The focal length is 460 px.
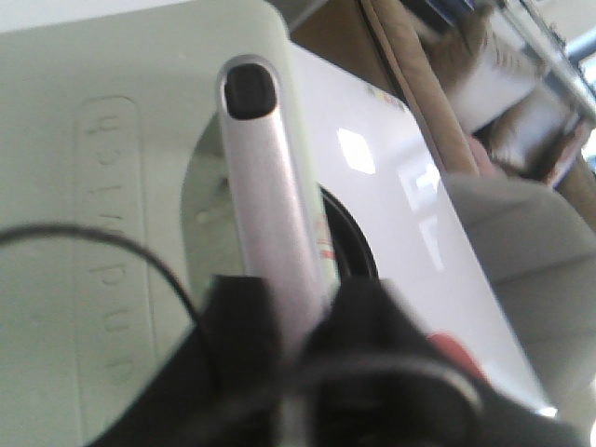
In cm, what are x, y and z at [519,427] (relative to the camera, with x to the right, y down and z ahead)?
(3.2, 3.2, 6.6)

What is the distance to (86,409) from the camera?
0.124 meters

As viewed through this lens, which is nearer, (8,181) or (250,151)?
(250,151)

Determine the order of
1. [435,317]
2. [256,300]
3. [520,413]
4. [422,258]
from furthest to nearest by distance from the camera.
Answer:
1. [422,258]
2. [435,317]
3. [256,300]
4. [520,413]

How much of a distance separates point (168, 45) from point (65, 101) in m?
0.042

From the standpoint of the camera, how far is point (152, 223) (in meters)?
0.145

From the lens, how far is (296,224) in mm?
107

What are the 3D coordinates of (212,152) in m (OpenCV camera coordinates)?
(-0.029, -0.017, 0.154)

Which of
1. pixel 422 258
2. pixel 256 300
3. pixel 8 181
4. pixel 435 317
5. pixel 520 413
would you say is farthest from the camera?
pixel 422 258

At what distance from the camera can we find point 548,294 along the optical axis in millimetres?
853

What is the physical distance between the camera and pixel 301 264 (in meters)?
0.104

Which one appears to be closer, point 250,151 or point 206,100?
point 250,151

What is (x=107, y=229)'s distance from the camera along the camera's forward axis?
0.144 metres

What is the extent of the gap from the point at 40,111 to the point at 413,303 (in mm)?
514

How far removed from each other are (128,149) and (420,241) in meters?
0.582

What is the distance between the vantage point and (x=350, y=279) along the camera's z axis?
0.371 feet

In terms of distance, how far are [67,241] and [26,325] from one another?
0.026m

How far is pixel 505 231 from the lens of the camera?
0.902 meters

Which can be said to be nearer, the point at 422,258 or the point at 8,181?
the point at 8,181

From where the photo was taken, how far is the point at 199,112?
16.2 cm

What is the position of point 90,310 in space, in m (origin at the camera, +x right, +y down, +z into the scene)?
(-0.061, 0.031, 0.134)

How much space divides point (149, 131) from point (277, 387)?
0.359 feet

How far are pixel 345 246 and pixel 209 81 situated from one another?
0.988 feet
